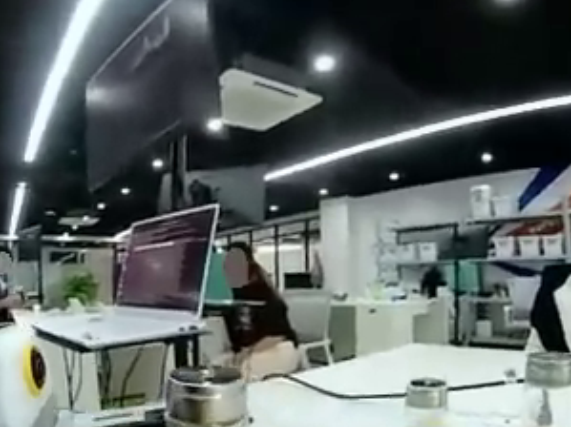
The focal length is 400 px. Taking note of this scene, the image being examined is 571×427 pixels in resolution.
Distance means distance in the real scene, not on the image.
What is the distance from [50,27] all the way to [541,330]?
3402 mm

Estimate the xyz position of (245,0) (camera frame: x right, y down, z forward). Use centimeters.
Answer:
(-28.4, -153.9, 257.9)

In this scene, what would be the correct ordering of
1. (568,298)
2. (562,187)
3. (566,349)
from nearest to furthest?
(566,349)
(568,298)
(562,187)

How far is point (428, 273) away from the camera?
548.5cm

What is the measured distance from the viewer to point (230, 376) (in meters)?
0.20

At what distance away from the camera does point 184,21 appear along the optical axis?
2.536 ft

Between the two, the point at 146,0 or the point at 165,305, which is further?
the point at 146,0

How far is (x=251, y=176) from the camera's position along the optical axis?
87.79 inches

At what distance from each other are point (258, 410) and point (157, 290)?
0.41 metres

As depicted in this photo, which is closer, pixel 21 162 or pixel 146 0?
pixel 146 0

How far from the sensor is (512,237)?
475.4 cm

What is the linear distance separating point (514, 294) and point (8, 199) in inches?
296.23

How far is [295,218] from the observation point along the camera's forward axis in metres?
5.94

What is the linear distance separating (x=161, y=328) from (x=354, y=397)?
0.38m

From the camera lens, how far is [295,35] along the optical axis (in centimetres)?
302.6

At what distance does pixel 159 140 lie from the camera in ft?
2.69

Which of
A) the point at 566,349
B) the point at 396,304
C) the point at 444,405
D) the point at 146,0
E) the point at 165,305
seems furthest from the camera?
the point at 396,304

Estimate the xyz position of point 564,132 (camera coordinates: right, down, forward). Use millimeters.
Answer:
(3546, -1239, 4244)

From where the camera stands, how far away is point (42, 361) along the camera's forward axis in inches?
7.20

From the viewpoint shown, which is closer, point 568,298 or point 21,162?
point 568,298

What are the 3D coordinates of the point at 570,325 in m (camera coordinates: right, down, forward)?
(0.856, 0.292, 0.951)

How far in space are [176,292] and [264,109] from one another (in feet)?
10.13

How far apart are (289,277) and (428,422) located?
539.0cm
